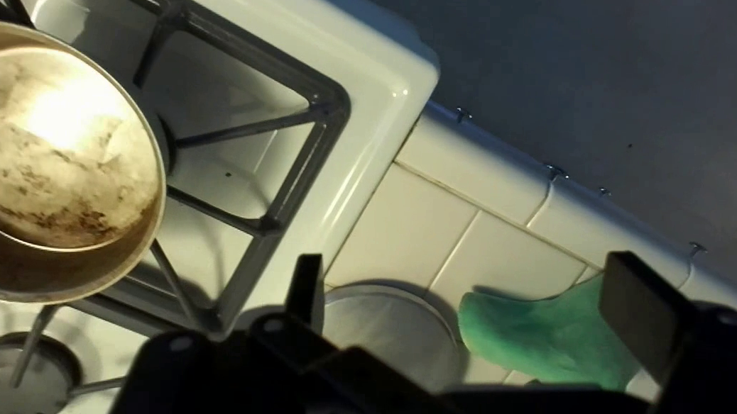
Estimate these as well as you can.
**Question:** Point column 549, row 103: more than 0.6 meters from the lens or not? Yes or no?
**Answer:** yes

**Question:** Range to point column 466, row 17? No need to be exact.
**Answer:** around 1.3 meters

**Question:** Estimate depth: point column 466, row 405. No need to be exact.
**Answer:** around 0.1 meters

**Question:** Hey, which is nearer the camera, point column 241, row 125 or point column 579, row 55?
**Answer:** point column 241, row 125

